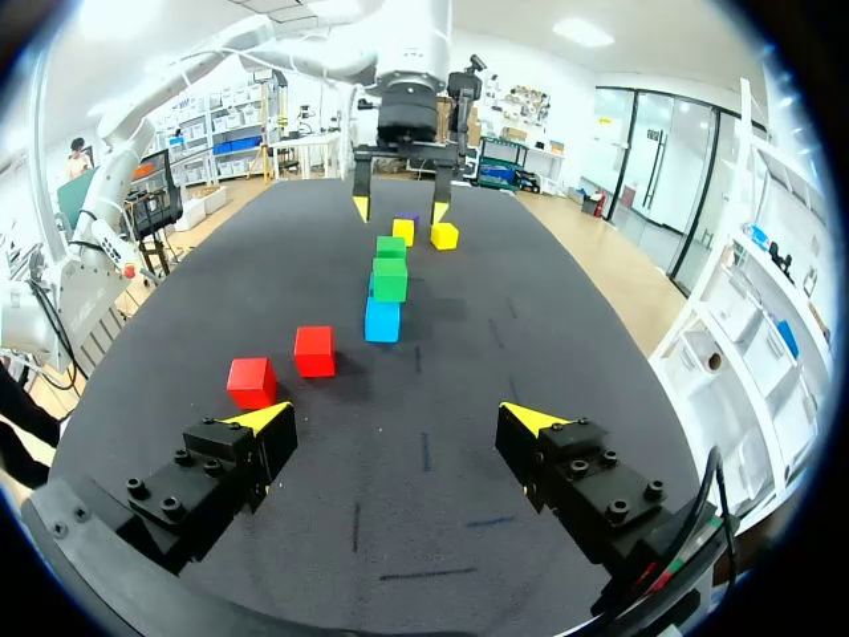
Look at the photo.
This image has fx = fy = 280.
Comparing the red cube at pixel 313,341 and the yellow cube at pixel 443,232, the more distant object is the yellow cube.
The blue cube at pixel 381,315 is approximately 1.2 inches in width.
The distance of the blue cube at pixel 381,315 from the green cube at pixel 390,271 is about 1.5 inches.
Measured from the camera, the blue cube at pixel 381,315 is 9.7 inches away.
